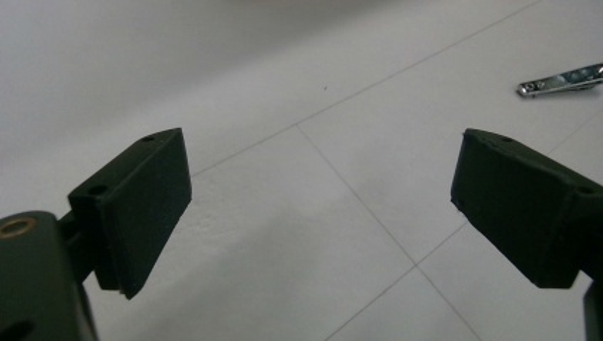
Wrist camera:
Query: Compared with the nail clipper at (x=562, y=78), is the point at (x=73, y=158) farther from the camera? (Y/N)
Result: N
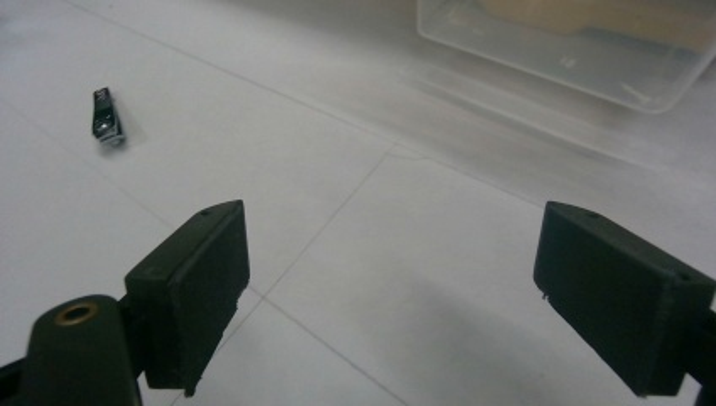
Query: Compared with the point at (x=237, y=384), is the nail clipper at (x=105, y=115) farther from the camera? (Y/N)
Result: Y
